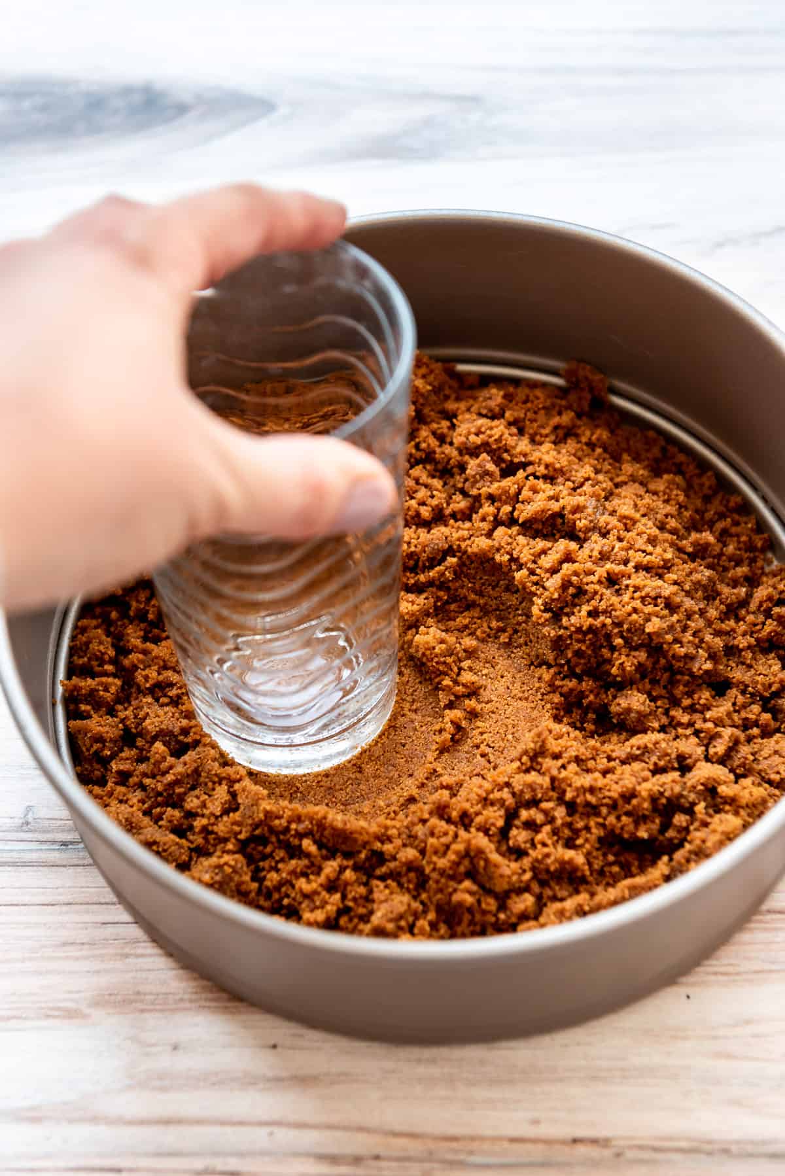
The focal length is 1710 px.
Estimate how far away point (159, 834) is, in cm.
42.1
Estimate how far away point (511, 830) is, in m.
0.42
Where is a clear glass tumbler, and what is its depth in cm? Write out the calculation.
Position in the image: (310, 595)
Edge pixels: (281, 769), (319, 252)
Span in pixels = √((319 − 281)² + (769 − 252)²) = 518 px
Real span ≈ 13.0 cm
Depth = focal length × real span ÷ span in pixels = 1710 × 13.0 ÷ 518 = 42.9 cm
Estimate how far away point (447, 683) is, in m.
0.46
